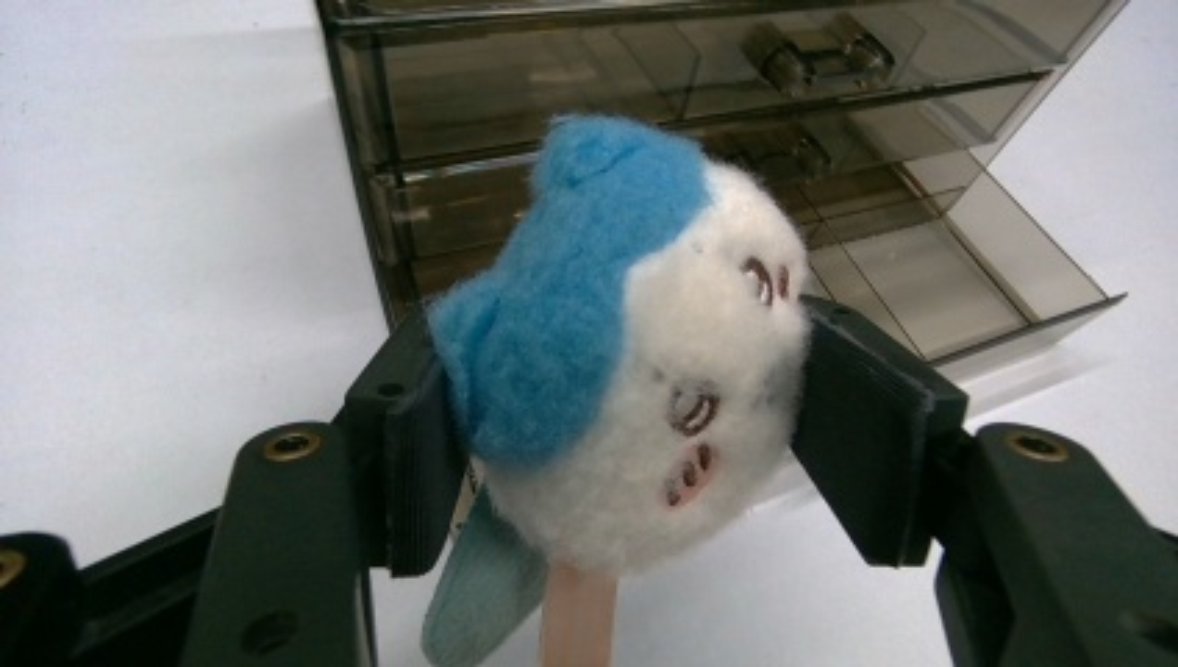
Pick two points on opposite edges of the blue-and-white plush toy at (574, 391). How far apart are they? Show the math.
Physical size ~ 4.8 cm
Edge pixels: (450, 389), (797, 395)
Size in pixels = sqrt((797 - 450)**2 + (395 - 389)**2) = 347 px
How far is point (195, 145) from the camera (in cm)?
22.5
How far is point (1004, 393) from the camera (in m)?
0.209
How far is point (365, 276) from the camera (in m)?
0.202
